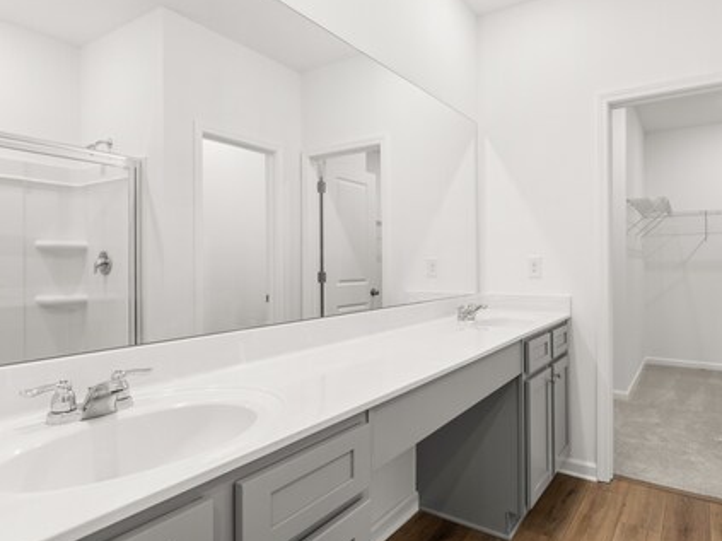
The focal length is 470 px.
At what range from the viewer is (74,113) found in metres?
1.12

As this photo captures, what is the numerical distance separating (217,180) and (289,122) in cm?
35

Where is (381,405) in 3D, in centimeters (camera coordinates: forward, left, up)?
(109, -5, -31)

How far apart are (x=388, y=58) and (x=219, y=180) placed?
1.06m

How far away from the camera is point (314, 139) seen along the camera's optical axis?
1698mm

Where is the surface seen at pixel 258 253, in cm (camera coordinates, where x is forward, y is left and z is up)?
(155, 32, 6)

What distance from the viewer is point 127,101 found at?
120cm

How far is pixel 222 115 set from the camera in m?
1.43

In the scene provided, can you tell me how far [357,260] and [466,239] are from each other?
942mm

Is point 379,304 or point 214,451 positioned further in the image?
point 379,304

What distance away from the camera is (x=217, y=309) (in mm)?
1408

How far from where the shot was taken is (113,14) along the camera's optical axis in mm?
1181

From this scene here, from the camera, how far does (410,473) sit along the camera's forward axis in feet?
6.97

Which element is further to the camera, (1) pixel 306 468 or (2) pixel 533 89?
(2) pixel 533 89

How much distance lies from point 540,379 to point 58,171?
5.98 feet

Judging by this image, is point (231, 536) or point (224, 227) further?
point (224, 227)

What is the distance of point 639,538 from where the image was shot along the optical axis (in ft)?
5.92

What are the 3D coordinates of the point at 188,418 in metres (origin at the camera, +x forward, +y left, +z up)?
(1.08, 0.36, -0.32)

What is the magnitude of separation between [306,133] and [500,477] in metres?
1.54

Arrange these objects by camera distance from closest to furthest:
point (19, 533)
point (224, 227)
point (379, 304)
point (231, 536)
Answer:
point (19, 533) < point (231, 536) < point (224, 227) < point (379, 304)

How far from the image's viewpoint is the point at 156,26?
1272mm

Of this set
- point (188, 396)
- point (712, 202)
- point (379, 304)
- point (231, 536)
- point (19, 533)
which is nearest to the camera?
point (19, 533)

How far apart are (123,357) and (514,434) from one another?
144cm
